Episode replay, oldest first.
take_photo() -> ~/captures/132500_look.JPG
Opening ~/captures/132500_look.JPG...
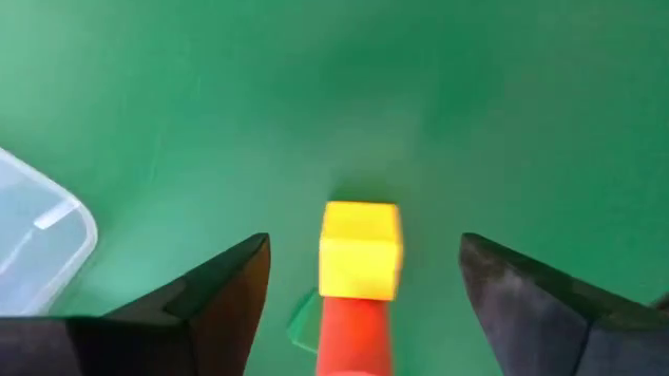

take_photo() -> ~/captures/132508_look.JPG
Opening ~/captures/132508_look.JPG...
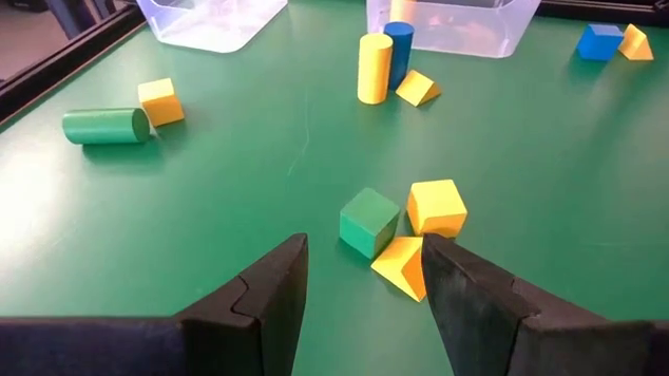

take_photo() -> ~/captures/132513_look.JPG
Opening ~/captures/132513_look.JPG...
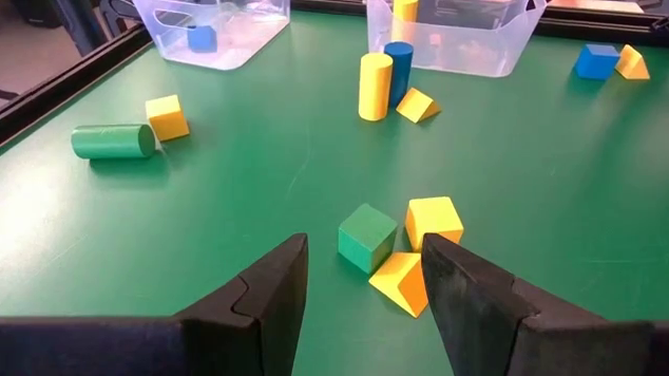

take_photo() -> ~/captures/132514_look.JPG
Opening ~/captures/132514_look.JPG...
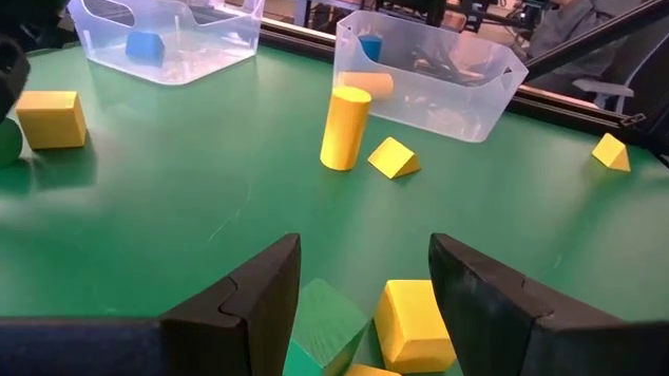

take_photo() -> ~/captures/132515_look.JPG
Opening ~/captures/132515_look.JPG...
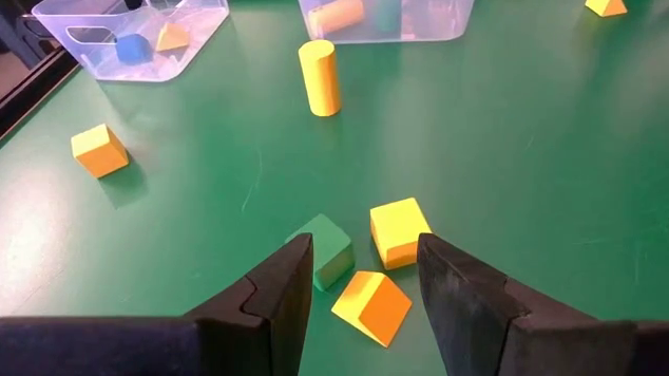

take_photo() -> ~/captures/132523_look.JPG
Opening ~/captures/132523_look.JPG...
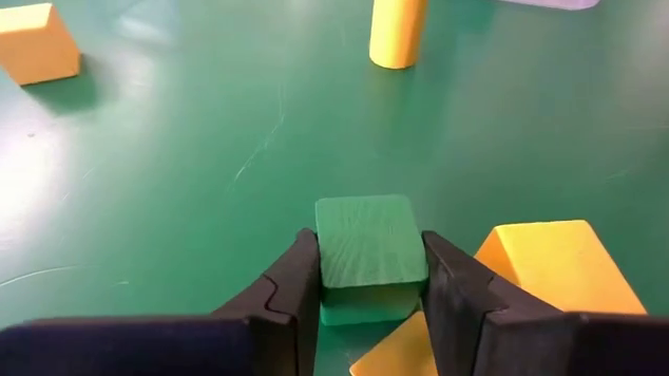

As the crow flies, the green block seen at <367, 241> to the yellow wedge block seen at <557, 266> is 4.7 cm.
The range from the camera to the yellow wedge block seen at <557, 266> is 8.3 cm.
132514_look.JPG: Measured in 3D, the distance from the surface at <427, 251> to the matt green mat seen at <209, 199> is 14.7 cm.
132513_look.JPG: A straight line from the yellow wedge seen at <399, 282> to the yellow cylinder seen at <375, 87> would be 19.5 cm long.
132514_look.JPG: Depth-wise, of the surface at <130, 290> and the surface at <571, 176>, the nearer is the surface at <130, 290>.
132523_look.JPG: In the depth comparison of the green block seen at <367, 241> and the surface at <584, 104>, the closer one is the green block seen at <367, 241>.
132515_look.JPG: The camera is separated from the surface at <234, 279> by 23.1 cm.
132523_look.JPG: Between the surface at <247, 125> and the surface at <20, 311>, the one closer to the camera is the surface at <20, 311>.
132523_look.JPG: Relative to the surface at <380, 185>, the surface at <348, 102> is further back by 3.5 cm.
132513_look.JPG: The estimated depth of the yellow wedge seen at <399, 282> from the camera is 21.3 cm.
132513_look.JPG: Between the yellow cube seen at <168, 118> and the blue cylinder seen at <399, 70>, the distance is 23.2 cm.
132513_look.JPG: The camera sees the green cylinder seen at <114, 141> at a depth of 31.0 cm.
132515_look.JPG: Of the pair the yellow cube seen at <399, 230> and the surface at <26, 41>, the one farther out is the surface at <26, 41>.
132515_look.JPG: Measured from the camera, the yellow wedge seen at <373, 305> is 18.9 cm away.
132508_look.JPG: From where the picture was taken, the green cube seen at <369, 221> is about 21.9 cm away.
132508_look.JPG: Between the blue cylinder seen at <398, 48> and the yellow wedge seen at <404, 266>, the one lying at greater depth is the blue cylinder.
